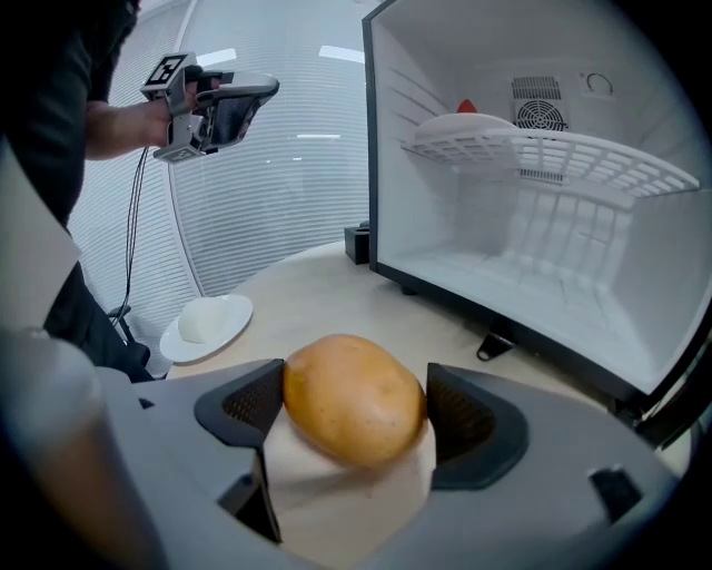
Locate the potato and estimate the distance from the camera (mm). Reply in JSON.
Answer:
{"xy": [349, 390], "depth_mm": 61}

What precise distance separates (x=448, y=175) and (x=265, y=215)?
695 mm

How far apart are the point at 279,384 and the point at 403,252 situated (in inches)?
10.10

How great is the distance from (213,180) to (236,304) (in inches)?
25.96

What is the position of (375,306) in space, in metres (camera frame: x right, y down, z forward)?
(0.030, 0.036, 0.247)

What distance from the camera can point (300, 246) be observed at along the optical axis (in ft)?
2.522

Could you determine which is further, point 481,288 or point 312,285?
point 312,285

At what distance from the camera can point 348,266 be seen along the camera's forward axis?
39.6 cm

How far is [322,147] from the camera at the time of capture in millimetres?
615

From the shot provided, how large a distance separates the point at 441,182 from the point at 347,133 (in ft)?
2.079

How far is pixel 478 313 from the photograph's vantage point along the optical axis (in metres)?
0.155

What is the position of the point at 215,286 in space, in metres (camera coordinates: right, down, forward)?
(-0.680, 0.021, 0.679)

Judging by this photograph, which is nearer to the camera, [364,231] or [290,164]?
[364,231]

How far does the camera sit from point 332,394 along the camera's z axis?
61 mm

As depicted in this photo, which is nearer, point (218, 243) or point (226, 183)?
point (226, 183)

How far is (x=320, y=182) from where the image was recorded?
0.680m

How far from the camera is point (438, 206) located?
0.288 meters

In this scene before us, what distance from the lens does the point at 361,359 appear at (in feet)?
0.236
